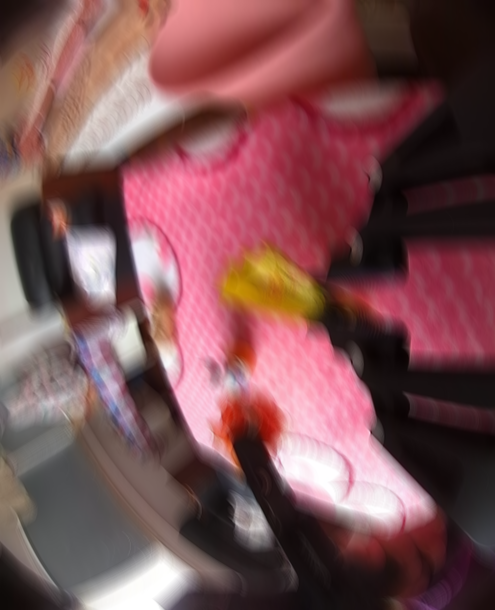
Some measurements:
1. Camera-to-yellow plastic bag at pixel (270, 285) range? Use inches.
4.5
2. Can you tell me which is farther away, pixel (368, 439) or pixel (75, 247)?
pixel (75, 247)
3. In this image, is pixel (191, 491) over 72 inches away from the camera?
nope
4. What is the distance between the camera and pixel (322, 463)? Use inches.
9.4
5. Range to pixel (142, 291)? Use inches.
12.2
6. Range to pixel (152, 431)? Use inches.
65.8
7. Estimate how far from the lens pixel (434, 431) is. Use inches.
1.7
